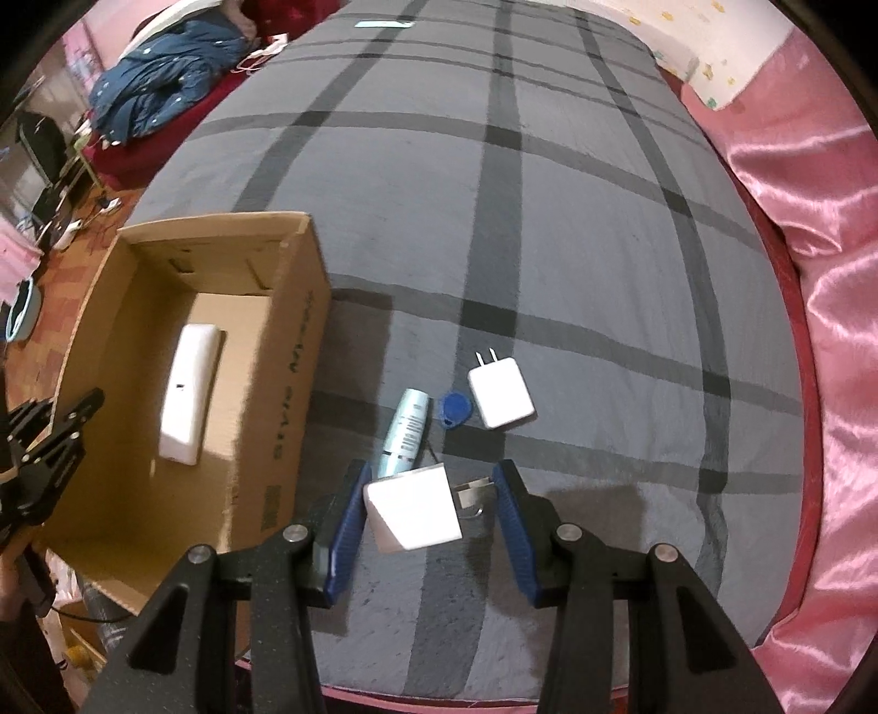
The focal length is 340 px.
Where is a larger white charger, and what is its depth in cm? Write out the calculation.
Location: (500, 392)
Endpoints: (489, 362), (512, 426)
Apparent size = √((512 − 489)² + (426 − 362)²) = 68 px
True size ≈ 5.6 cm
Distance = focal length × true size ÷ apparent size = 340 × 5.6 ÷ 68 = 28.0 cm
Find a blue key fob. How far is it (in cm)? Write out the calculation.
Location: (455, 409)
Endpoints: (438, 416), (471, 401)
Apparent size = √((471 − 438)² + (416 − 401)²) = 36 px
True size ≈ 3.0 cm
Distance = focal length × true size ÷ apparent size = 340 × 3.0 ÷ 36 = 28.3 cm
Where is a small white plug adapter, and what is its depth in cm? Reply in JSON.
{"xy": [412, 508], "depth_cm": 10.4}
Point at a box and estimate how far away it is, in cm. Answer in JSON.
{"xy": [274, 395], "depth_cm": 19.7}
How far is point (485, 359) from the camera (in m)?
0.299
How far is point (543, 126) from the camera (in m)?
0.409
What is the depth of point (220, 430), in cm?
26.1
